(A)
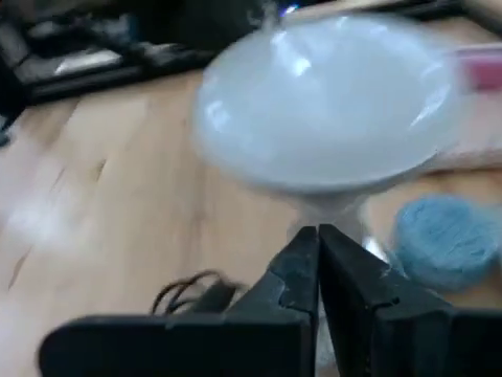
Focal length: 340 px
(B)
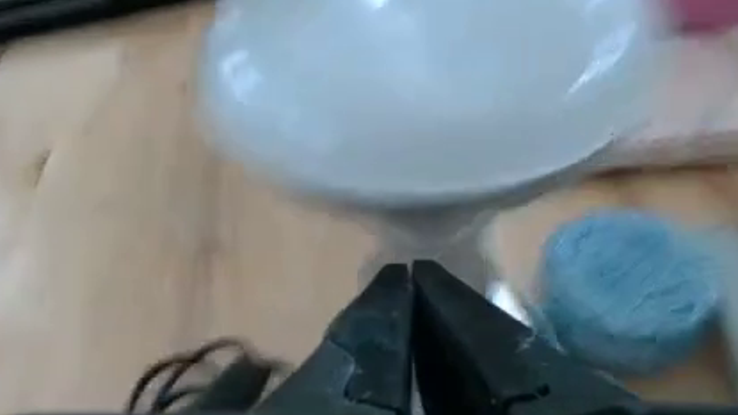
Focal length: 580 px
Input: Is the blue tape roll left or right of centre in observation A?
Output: right
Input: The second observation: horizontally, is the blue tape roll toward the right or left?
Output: right
